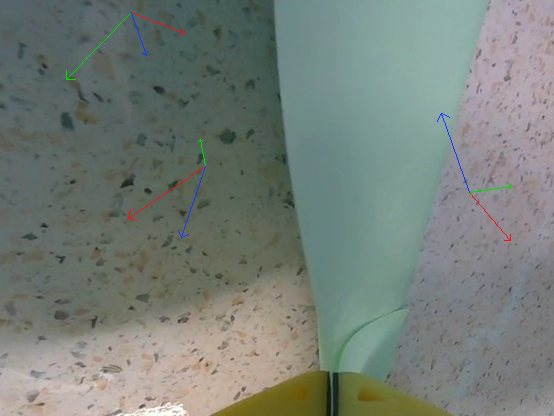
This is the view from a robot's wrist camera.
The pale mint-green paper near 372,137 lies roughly 6.7 centimeters from the fingertips.
